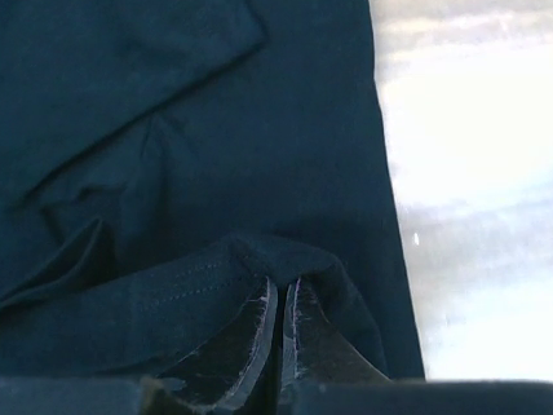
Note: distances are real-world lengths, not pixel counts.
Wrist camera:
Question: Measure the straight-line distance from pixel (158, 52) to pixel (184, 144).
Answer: 3.7 cm

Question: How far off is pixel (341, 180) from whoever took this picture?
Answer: 19.8 cm

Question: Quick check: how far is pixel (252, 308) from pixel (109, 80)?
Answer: 13.2 cm

